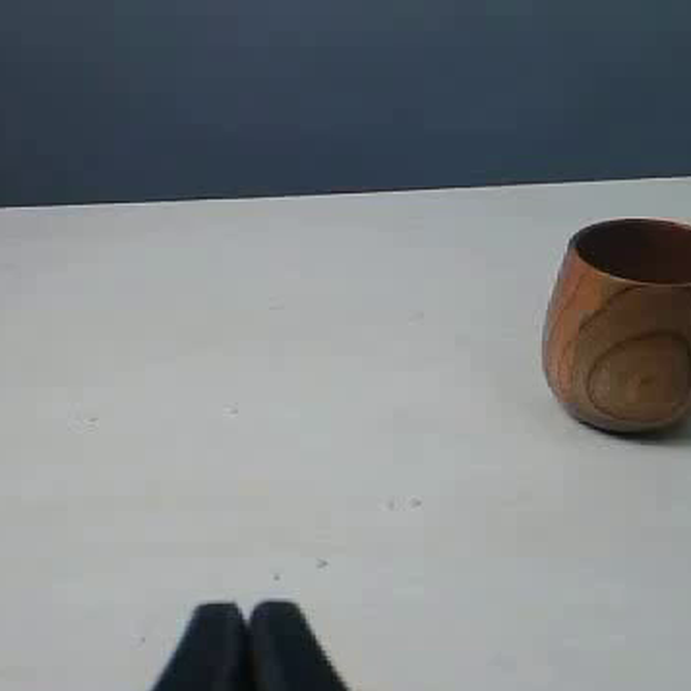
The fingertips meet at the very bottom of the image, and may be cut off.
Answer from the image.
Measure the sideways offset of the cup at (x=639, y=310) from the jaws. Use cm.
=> Right by 16.0 centimeters
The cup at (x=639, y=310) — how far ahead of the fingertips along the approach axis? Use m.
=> ~0.273 meters
